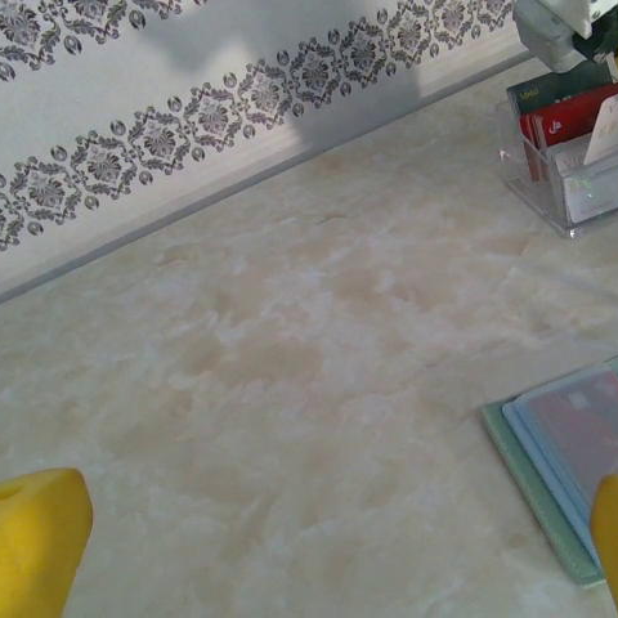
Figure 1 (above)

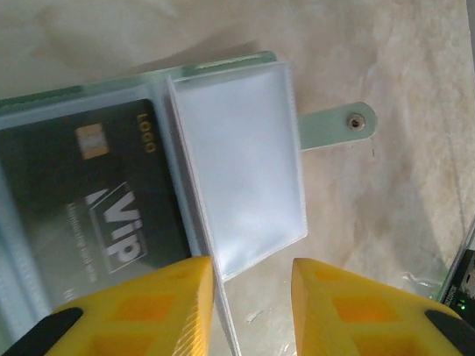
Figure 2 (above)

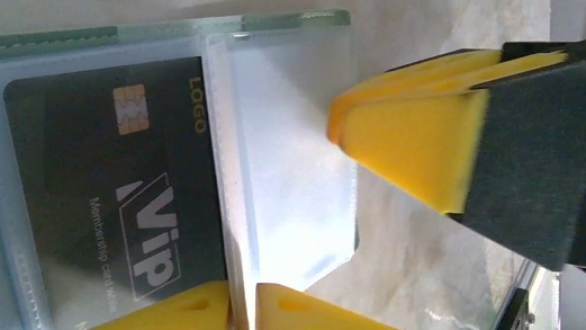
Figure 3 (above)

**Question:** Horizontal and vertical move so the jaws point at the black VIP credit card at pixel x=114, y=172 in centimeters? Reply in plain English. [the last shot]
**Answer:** 3.2 cm to the left and 1.8 cm up should do it.

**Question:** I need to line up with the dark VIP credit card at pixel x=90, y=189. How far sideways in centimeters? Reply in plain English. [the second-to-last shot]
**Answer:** Roughly 5.6 cm to the left for the dark VIP credit card at pixel x=90, y=189.

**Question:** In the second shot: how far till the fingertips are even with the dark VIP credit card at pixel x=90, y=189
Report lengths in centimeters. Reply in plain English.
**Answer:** 3.0 cm forward.

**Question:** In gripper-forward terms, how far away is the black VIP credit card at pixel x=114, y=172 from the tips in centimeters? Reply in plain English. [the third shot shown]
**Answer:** Approx. 2.4 cm.

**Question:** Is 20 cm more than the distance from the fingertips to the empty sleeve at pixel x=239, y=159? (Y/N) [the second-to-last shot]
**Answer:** Y

